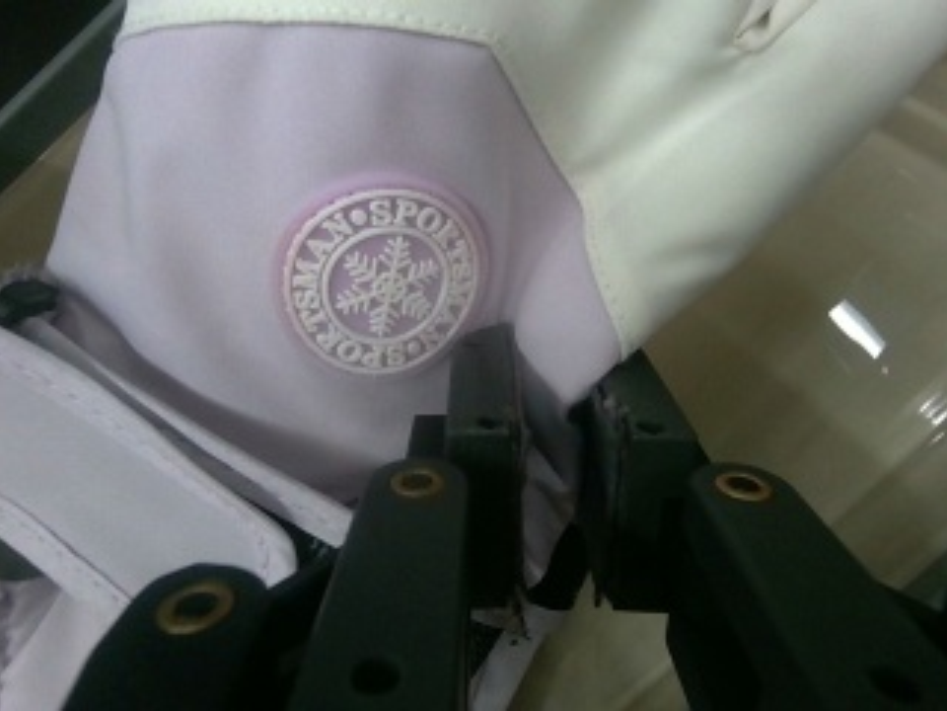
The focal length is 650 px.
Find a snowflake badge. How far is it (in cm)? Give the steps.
Location: (380, 282)
Edge pixels: (311, 347), (449, 209)
Size in the image = √((449 - 311)² + (347 - 209)²) = 195 px
True size ≈ 2.7 cm
Distance = focal length · true size / size in the image = 650 · 2.7 / 195 = 9.0 cm
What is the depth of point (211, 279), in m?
0.086
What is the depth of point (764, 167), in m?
0.080
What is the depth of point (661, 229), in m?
0.084
